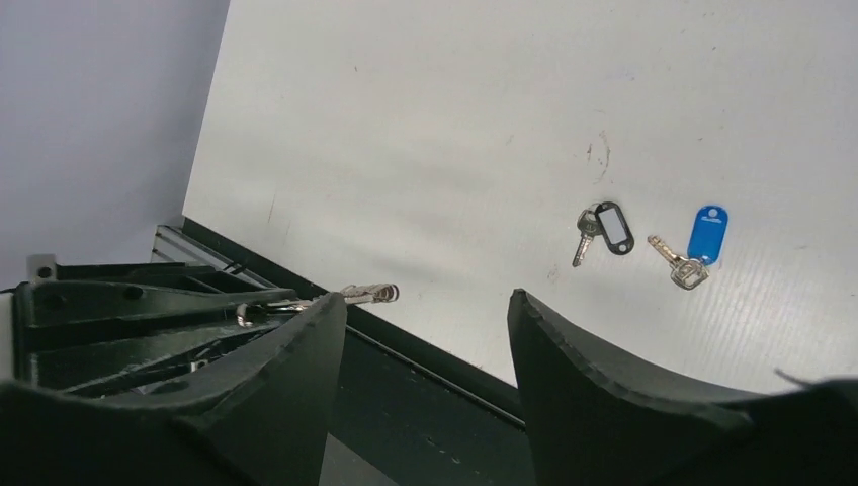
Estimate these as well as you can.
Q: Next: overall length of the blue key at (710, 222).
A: 1.8in
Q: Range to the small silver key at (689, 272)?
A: 13.7in
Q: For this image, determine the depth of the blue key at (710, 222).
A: 13.5in
